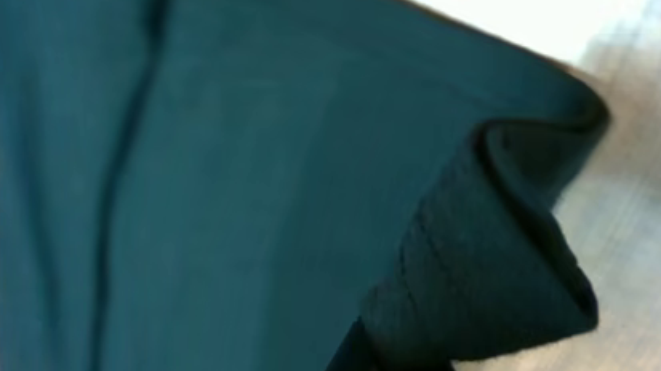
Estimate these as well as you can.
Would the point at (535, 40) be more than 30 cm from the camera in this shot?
No
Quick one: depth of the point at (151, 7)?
About 20.8 cm
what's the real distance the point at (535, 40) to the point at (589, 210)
About 5.2 cm
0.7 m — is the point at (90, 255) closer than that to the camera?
Yes
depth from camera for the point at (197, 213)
About 24.1 cm
